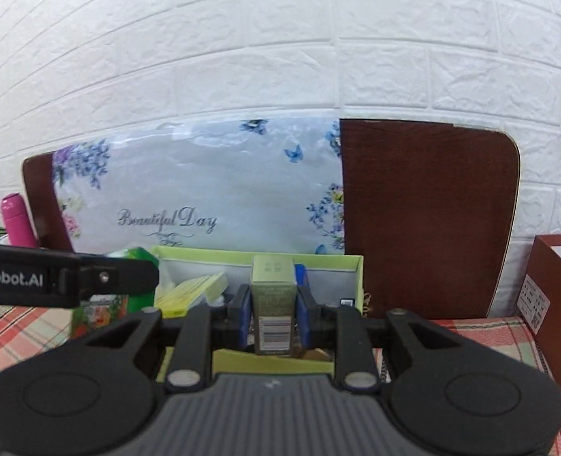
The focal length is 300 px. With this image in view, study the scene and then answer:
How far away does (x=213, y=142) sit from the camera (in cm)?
33.2

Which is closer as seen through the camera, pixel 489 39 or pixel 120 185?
pixel 489 39

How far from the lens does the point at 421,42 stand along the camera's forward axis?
9.99 inches

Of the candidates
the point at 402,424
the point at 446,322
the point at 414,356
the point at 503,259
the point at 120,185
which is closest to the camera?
the point at 402,424

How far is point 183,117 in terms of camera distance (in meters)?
0.353

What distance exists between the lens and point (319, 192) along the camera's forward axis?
0.325 meters

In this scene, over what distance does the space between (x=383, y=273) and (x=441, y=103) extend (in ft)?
0.682

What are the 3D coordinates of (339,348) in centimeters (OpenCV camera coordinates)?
(1.5, 3.1, 7.2)

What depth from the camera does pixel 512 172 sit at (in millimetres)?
260

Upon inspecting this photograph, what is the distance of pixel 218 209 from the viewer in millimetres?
362

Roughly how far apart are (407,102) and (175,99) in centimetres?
28.1

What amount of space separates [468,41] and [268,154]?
26.9cm

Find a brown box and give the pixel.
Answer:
(559, 300)

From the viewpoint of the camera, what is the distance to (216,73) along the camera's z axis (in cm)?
32.2

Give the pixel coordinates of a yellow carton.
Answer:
(190, 294)

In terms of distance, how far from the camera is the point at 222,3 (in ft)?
0.926

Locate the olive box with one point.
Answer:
(274, 305)

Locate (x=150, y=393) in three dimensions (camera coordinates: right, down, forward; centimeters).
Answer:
(-2.5, 3.3, 4.9)

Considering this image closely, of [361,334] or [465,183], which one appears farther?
[465,183]

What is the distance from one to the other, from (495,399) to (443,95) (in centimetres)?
32.0
